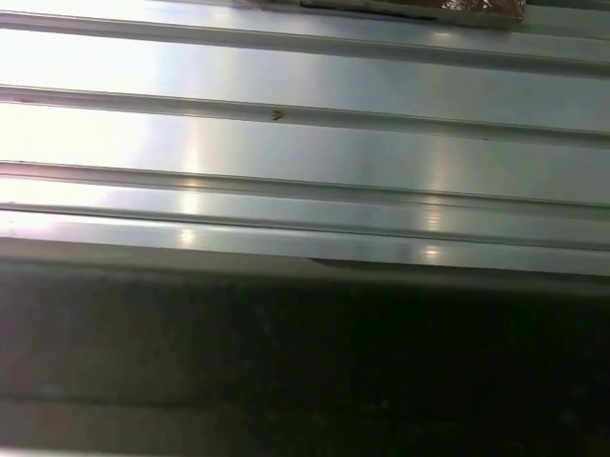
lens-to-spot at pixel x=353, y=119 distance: 20.6 centimetres
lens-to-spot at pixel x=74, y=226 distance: 20.0 centimetres
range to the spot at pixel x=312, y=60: 20.4 centimetres
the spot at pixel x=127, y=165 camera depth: 19.9 centimetres
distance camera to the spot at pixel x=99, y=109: 20.0 centimetres
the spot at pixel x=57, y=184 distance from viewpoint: 20.1 centimetres
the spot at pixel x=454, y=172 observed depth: 20.5 centimetres
